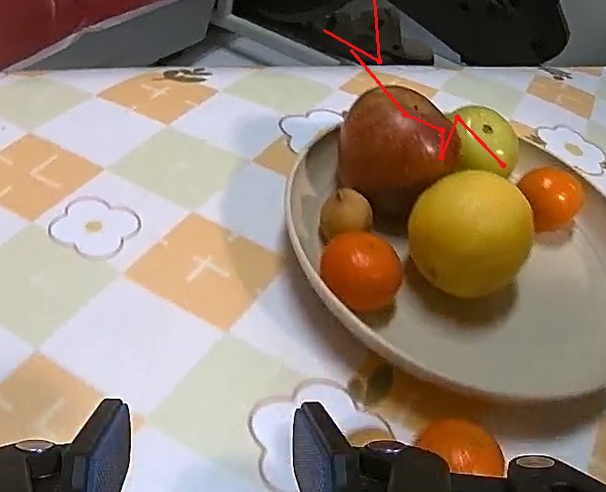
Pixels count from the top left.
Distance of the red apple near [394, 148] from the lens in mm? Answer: 318 mm
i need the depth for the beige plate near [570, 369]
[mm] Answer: 301 mm
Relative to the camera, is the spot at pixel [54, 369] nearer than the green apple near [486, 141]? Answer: yes
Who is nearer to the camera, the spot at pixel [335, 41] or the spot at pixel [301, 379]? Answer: the spot at pixel [301, 379]
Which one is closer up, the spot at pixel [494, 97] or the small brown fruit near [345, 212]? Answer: the small brown fruit near [345, 212]
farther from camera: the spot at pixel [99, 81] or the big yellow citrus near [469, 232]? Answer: the spot at pixel [99, 81]
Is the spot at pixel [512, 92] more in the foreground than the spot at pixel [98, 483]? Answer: no
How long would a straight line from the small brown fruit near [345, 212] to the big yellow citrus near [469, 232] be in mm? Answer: 61 mm
